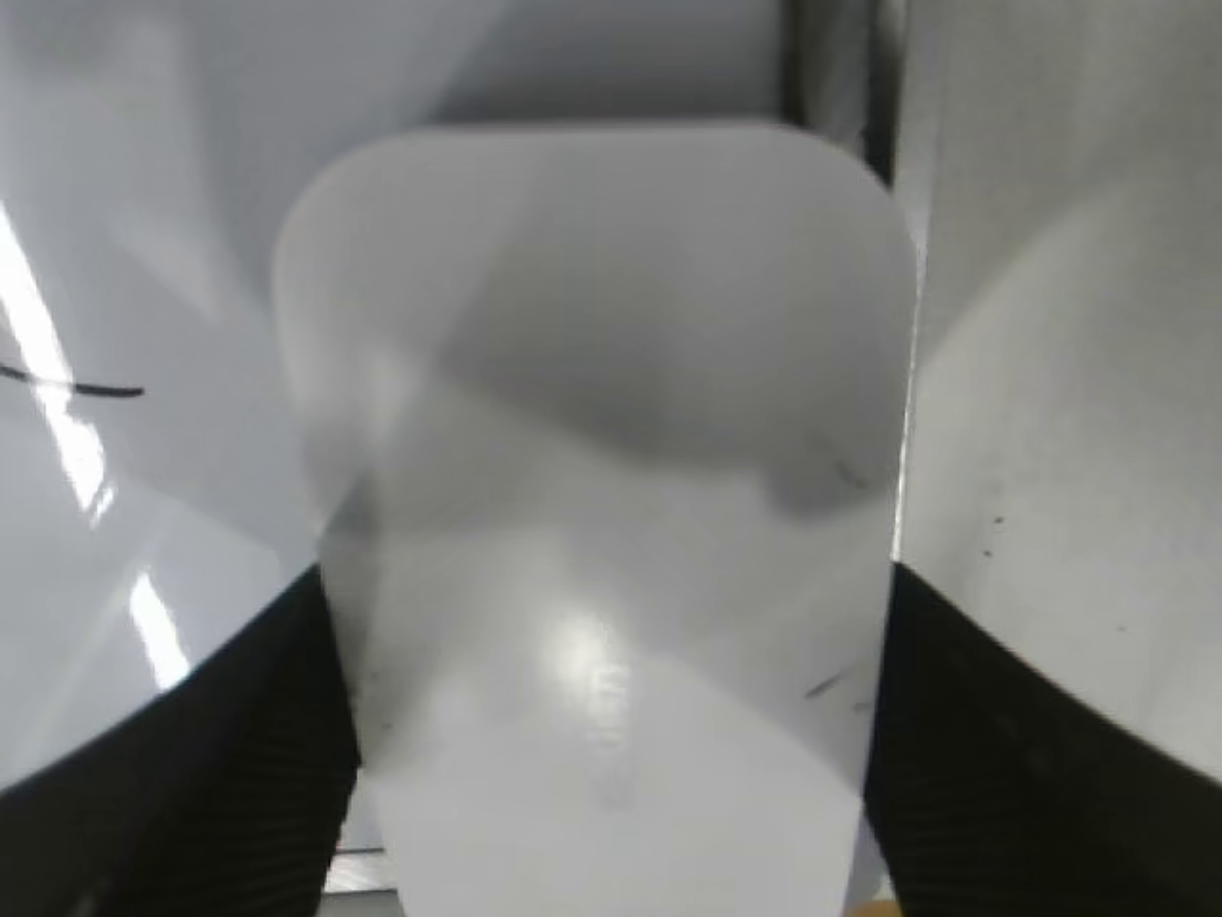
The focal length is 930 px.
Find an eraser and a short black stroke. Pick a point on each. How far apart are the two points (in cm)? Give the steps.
Eraser: pixel (604, 495), depth ≈ 9.5 cm
Short black stroke: pixel (77, 388), depth ≈ 12.3 cm
Gap across the image ≈ 7.0 cm
Depth gap = 12.3 - 9.5 = 2.8 cm
Total distance = √(gap across the image² + depth gap²) = √(7.0² + 2.8²) = 7.5 cm
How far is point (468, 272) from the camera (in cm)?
8.7
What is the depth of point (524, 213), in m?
0.086
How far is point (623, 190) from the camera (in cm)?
8.5
